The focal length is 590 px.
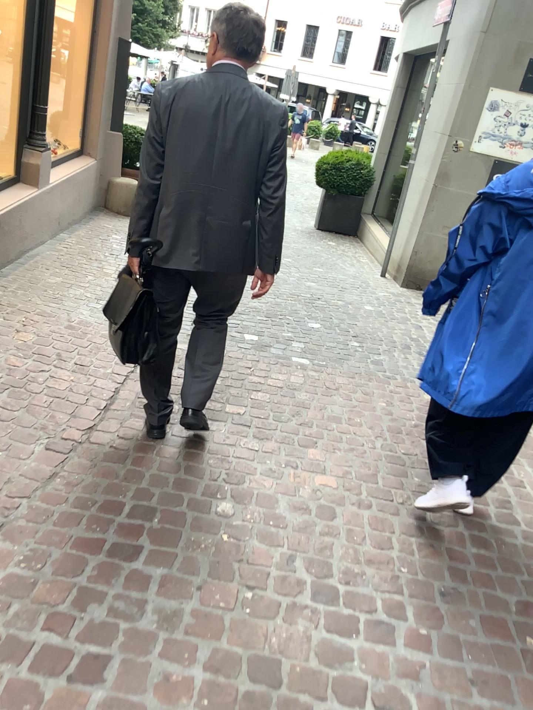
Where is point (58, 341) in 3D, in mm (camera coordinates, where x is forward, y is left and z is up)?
(3213, 1132, 34)

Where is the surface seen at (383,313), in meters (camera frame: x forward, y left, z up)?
(4.93, -0.98, 0.28)

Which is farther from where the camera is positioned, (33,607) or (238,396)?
(238,396)

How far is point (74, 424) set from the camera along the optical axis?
249 cm

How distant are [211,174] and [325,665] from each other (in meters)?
1.55

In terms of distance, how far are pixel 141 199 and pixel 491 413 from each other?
1.39 meters

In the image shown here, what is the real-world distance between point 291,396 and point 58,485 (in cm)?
142

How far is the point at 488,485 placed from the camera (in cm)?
232

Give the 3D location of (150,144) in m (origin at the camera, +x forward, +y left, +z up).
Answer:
(2.06, 0.41, 0.71)

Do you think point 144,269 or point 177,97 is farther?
point 144,269

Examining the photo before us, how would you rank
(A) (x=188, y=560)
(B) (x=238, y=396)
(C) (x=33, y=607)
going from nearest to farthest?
(C) (x=33, y=607), (A) (x=188, y=560), (B) (x=238, y=396)

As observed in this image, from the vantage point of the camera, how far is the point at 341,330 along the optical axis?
435cm

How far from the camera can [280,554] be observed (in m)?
1.94

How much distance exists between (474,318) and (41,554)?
60.8 inches

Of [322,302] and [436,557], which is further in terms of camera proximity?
[322,302]

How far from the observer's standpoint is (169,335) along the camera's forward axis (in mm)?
2211

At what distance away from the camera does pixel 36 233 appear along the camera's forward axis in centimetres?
463

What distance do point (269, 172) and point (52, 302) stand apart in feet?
7.24

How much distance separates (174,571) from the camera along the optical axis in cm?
179

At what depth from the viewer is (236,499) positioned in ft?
7.21

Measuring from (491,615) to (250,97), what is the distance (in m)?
1.89

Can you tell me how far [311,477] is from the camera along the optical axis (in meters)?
2.44

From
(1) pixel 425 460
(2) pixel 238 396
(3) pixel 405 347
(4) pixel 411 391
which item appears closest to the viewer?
(1) pixel 425 460
